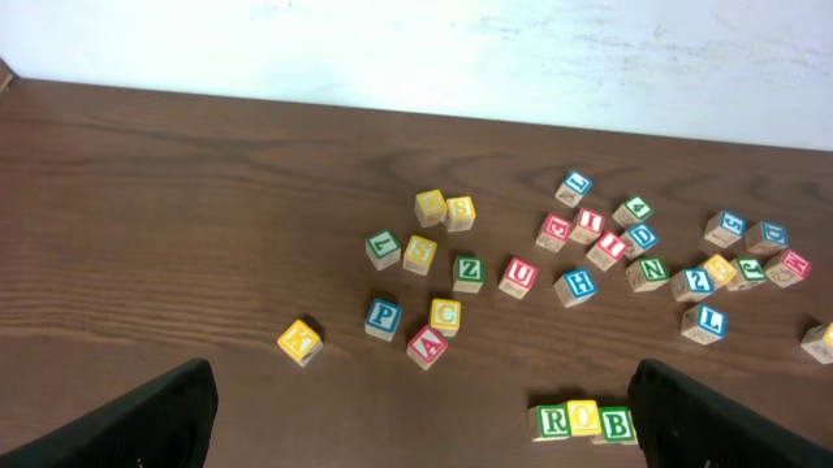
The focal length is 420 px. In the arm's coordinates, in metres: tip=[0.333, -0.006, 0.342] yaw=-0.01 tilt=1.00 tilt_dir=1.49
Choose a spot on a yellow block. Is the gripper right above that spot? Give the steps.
Yellow block: pixel (586, 423)
Going straight down, the gripper lands at: (378, 459)
Error right in the image ≈ 0.193 m
Error up in the image ≈ 0.031 m
Image right, in the arm's axes = (cos(yaw), sin(yaw)) = (cos(-0.01), sin(-0.01)) = (1.000, -0.010)
Image up, in the arm's axes = (-sin(yaw), cos(yaw)) = (0.010, 1.000)
Move = error right × image right + error up × image up = 0.193 × (1.000, -0.010) + 0.031 × (0.010, 1.000) = (0.193, 0.029) m
New position = tip + move = (0.333, -0.006) + (0.193, 0.029) = (0.526, 0.023) m
Length of the move = √(0.193² + 0.029²) = 0.195 m
Lined up (within 0.02 m)? 0.195 ≥ 0.02, so no
